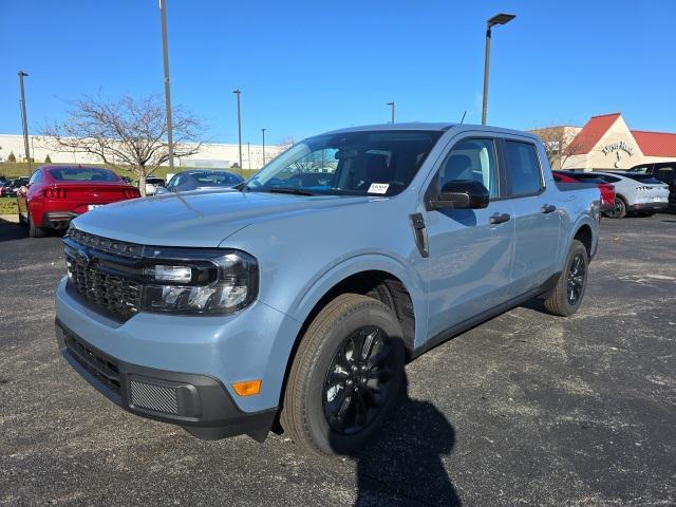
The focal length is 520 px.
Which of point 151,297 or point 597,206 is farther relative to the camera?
point 597,206

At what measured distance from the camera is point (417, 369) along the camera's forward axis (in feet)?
13.0

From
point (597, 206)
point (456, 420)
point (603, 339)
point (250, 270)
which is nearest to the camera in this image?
point (250, 270)

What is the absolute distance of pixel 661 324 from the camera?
17.0 ft

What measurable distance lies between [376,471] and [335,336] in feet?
2.43

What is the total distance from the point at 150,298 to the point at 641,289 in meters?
6.55

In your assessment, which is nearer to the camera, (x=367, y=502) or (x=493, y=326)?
(x=367, y=502)

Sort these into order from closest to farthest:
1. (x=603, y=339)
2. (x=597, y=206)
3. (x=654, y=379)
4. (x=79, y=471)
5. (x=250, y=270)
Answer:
(x=250, y=270), (x=79, y=471), (x=654, y=379), (x=603, y=339), (x=597, y=206)

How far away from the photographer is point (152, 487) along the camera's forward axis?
246 cm

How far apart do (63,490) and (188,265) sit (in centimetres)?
126

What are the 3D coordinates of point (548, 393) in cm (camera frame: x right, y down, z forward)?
(145, 96, 358)

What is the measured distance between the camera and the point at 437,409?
3.31 metres

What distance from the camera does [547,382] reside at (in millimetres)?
3764

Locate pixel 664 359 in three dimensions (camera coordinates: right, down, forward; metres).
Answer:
(2.64, 0.86, 4.22)

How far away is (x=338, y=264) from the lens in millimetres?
2529

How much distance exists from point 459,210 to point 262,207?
4.32 feet

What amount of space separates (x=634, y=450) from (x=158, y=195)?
319 centimetres

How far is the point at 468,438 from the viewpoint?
2951mm

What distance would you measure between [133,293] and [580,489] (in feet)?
7.49

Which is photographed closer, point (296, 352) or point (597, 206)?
point (296, 352)

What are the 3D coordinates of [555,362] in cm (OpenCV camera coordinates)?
(173, 87, 415)

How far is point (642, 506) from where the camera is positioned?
237cm

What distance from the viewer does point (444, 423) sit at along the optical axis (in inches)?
123
